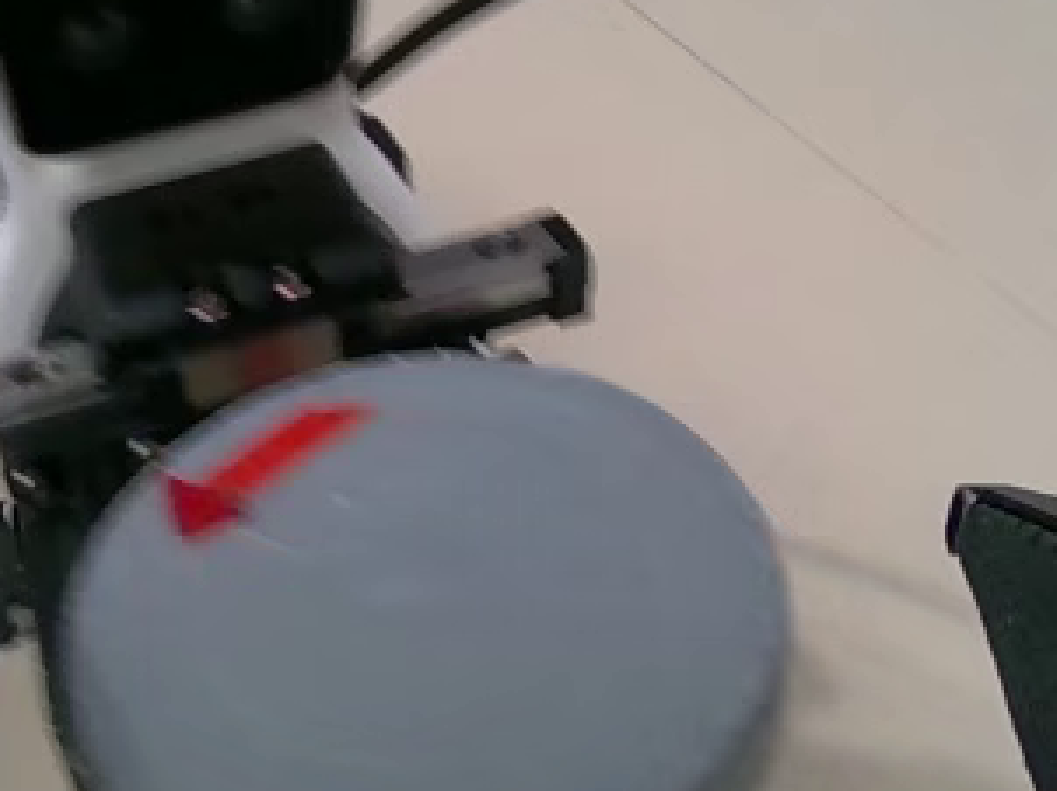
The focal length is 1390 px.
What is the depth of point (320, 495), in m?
0.10
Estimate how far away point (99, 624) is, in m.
0.10
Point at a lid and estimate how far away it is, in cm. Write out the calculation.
Pixel: (425, 722)
Opposite edges: (64, 668), (778, 668)
Span in pixels = 778 - 64 = 714 px
Real span ≈ 4.8 cm
Depth = focal length × real span / span in pixels = 1390 × 4.8 / 714 = 9.3 cm
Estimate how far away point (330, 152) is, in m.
0.18
